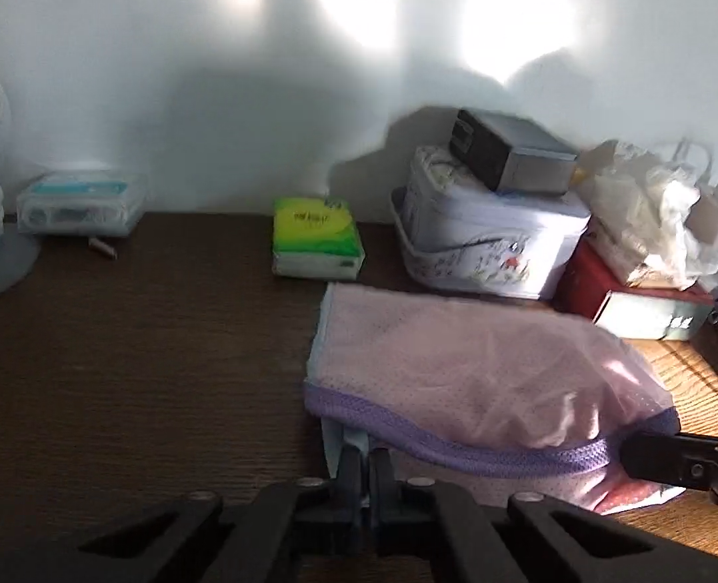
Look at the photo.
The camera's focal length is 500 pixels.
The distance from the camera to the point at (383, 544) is 9.1 cm.
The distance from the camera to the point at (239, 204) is 30.1 cm.
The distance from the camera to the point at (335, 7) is 25.7 cm.
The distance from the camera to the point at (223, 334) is 21.5 cm.
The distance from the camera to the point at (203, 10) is 24.8 cm.
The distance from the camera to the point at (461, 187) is 24.8 cm.
